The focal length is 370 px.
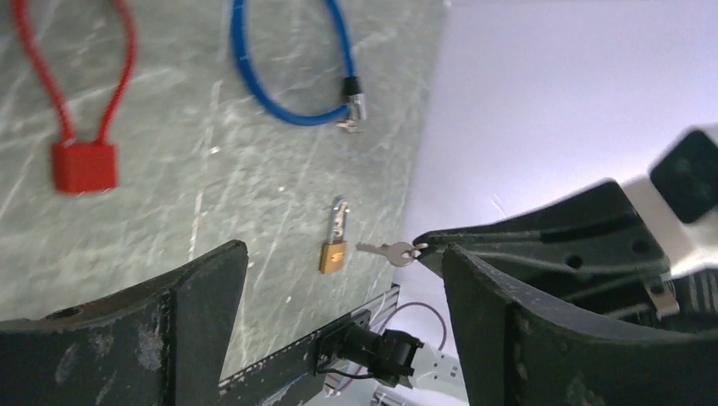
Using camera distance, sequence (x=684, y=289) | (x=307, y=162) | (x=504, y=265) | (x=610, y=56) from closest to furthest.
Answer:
(x=504, y=265) → (x=684, y=289) → (x=307, y=162) → (x=610, y=56)

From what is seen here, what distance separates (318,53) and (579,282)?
38.2 centimetres

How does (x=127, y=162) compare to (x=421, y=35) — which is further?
(x=421, y=35)

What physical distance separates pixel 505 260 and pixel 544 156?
0.709m

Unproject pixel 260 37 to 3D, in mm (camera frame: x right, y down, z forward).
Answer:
(-98, -168, 364)

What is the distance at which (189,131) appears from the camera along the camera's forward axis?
0.313 m

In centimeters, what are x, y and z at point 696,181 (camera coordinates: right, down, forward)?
(18.1, -1.3, 19.3)

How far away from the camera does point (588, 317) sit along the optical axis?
7.7cm

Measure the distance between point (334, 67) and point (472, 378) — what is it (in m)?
0.455

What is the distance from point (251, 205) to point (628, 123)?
765mm

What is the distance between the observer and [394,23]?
0.621 metres

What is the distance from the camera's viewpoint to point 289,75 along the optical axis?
414mm

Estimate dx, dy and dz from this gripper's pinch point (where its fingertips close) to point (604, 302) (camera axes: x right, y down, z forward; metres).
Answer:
(0.143, 0.037, 0.052)

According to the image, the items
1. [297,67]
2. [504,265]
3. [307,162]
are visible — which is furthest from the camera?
[307,162]

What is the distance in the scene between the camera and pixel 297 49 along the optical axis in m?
0.417

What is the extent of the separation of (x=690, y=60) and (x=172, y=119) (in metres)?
0.910

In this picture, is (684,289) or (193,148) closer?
(684,289)

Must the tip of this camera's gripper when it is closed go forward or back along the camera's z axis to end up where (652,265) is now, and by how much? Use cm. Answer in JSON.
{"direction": "forward", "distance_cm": 3.2}

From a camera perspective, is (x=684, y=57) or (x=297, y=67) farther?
(x=684, y=57)

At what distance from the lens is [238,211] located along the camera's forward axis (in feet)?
1.261

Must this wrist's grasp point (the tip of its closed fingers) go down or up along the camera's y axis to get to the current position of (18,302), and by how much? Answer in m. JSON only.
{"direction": "down", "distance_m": 0.044}

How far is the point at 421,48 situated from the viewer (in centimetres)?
75.5

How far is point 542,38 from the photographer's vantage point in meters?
0.807

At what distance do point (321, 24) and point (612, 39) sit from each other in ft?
2.168

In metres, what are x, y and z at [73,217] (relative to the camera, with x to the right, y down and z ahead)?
(-0.194, 0.009, 0.247)

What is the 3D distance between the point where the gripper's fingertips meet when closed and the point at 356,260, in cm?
54.0

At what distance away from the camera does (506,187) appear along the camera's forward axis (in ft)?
2.740
